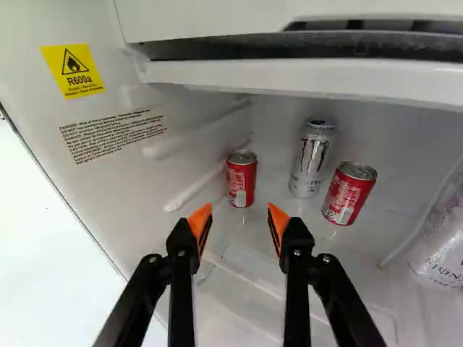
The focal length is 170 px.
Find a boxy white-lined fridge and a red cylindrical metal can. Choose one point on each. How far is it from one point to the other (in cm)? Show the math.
Boxy white-lined fridge: at (102, 196), depth ≈ 16.0 cm
Red cylindrical metal can: at (240, 181), depth ≈ 30.6 cm
Gap in the image plane ≈ 13.1 cm
Depth gap = 30.6 - 16.0 = 14.6 cm
Distance = √(gap in the image plane² + depth gap²) = √(13.1² + 14.6²) = 19.6 cm
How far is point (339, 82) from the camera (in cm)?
9.5
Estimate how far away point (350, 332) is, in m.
0.079
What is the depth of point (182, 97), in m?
0.209
